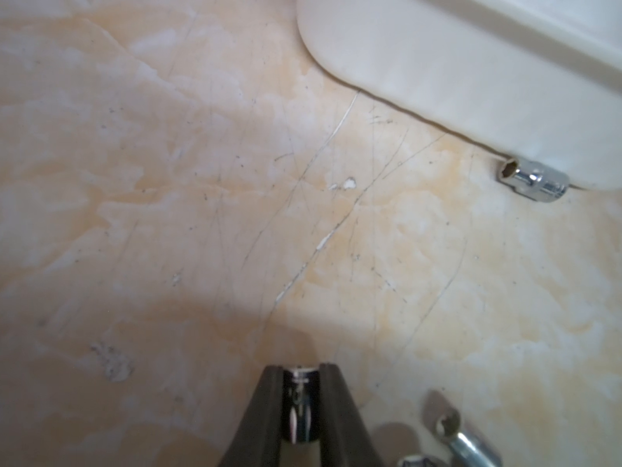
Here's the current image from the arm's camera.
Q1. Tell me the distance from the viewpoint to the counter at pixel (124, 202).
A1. 0.106 m

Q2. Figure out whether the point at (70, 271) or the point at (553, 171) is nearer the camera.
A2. the point at (70, 271)

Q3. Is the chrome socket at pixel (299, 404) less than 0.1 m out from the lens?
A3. yes

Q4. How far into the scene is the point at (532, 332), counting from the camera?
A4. 0.132 m

